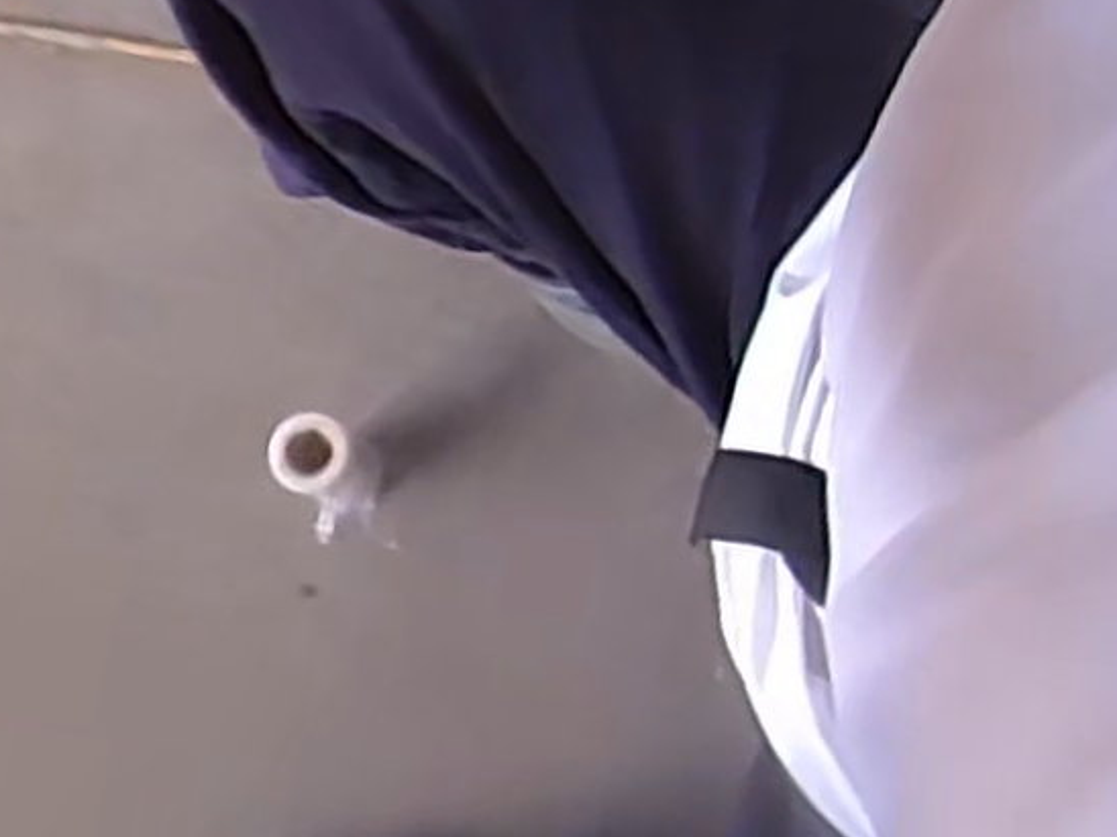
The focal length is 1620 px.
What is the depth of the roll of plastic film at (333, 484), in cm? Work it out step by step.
Opposite edges: (289, 415), (369, 526)
True span ≈ 7.3 cm
Apparent span = √((369 − 289)² + (526 − 415)²) = 137 px
Distance = focal length × true span ÷ apparent span = 1620 × 7.3 ÷ 137 = 86.3 cm
